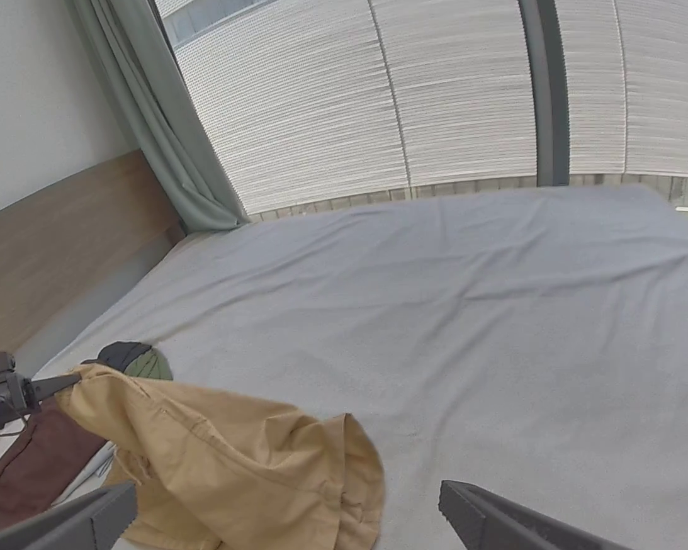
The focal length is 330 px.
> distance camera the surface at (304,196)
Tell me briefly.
It's 4.6 feet away.
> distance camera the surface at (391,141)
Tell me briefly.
It's 4.2 feet away.
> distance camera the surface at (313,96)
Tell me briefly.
It's 4.0 feet away.
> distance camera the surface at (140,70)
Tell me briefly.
It's 3.5 feet away.
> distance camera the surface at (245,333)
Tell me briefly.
It's 2.2 feet away.
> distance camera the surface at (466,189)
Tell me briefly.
It's 4.3 feet away.
